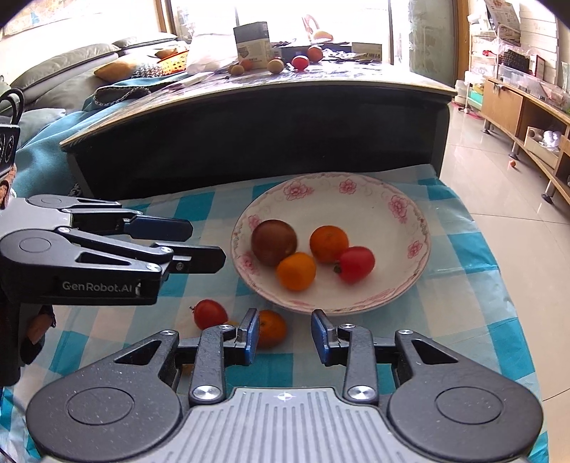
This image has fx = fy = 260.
Question: From the camera, how far is pixel x=489, y=260?
Answer: 213 mm.

Question: Going by depth from the camera, is pixel x=264, y=296 the nearer one relative to pixel x=209, y=212? Yes or no?
Answer: Yes.

Question: Along the viewing direction, how far away is pixel x=355, y=58?
Answer: 547 mm.

